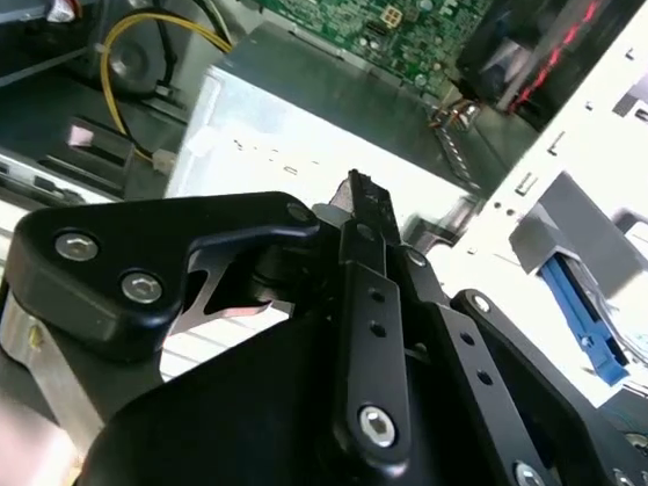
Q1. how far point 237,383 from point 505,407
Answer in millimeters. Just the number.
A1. 47

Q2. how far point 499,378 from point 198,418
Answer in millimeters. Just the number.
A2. 57

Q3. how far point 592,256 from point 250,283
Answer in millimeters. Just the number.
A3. 269

